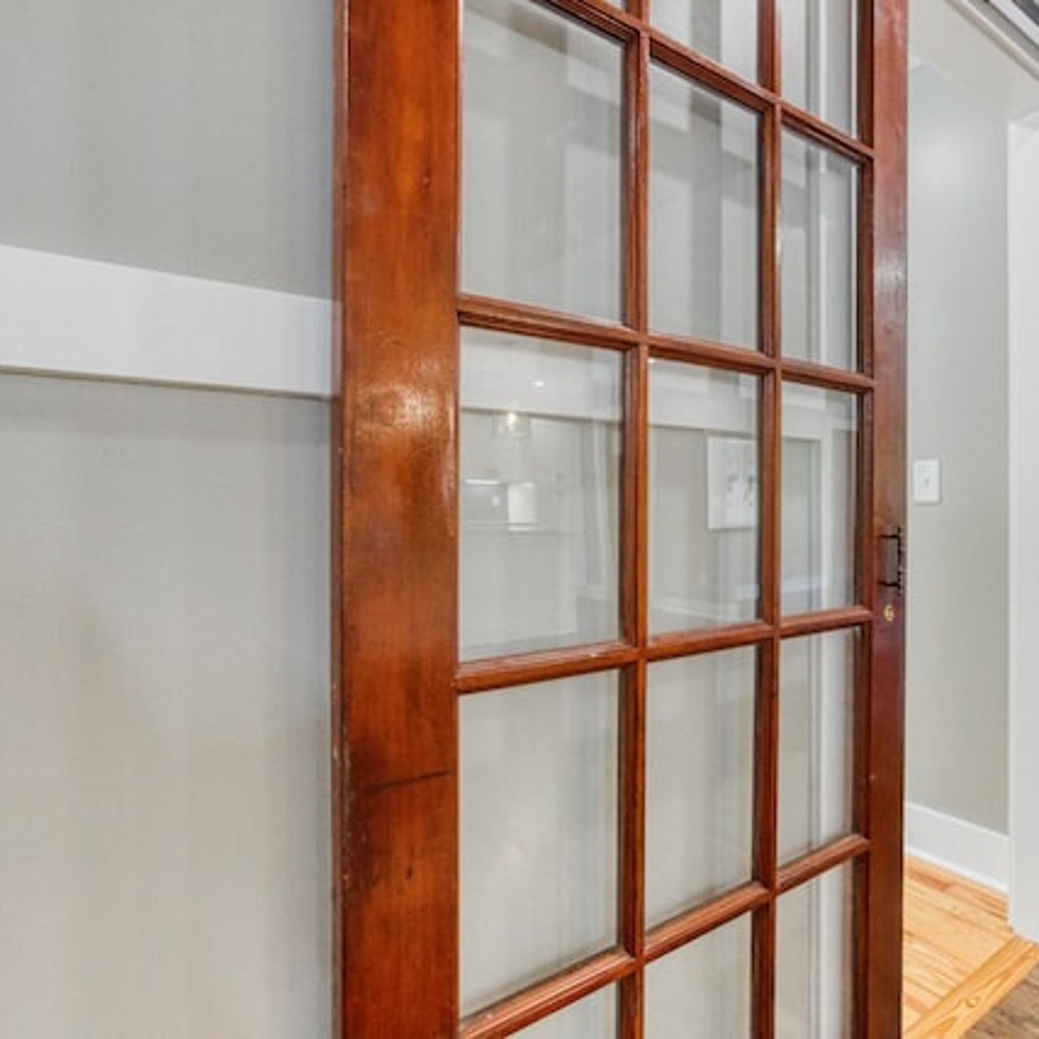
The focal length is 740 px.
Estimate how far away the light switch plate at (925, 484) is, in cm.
226.6
